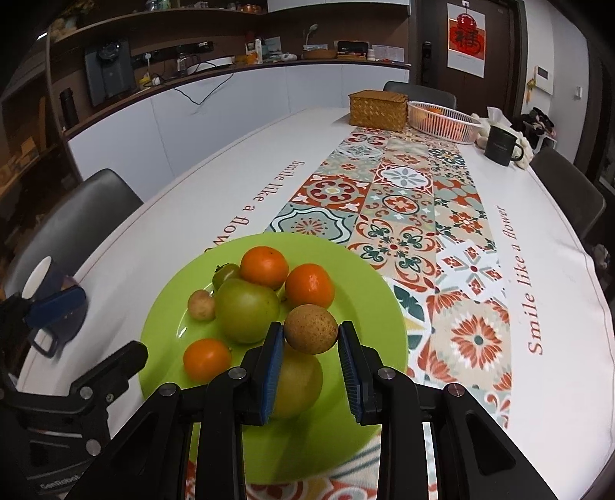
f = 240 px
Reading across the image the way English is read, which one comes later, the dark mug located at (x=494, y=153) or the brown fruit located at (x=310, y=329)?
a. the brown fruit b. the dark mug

b. the dark mug

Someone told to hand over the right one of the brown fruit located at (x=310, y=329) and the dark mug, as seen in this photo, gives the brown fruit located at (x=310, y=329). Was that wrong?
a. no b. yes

b. yes

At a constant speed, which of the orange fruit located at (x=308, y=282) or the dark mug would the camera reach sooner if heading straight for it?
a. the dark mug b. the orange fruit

b. the orange fruit

